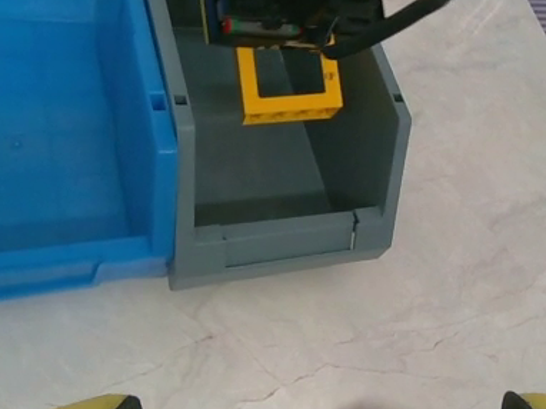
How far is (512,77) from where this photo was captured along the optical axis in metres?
0.605

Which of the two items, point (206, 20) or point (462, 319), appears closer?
point (206, 20)

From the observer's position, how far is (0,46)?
0.419 m

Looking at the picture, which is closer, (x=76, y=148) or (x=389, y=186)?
(x=389, y=186)

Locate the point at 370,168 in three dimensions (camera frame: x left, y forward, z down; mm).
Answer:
(-68, 387, -25)

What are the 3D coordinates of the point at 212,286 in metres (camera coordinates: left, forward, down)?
(0.041, 0.387, 0.056)

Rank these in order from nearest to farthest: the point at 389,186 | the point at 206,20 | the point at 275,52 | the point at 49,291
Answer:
the point at 206,20, the point at 49,291, the point at 389,186, the point at 275,52

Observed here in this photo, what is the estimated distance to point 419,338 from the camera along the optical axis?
416 mm

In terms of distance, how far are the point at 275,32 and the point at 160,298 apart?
0.186 m

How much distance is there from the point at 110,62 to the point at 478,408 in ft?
1.193

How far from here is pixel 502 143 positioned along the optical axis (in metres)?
0.548

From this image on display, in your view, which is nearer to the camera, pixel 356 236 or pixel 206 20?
pixel 206 20

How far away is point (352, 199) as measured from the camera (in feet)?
1.354

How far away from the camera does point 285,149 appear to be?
1.495 feet

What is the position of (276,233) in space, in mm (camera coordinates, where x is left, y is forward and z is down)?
(-3, 351, 18)

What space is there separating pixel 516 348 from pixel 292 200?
0.218 m

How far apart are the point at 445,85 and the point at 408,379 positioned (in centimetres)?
30.8

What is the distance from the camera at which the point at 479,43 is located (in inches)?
24.14

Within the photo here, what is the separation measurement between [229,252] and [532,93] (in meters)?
0.437

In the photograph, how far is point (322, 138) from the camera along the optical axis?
17.59 inches

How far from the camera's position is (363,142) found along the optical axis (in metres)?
0.392

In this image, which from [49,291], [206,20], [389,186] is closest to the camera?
[206,20]

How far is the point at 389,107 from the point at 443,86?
8.98 inches
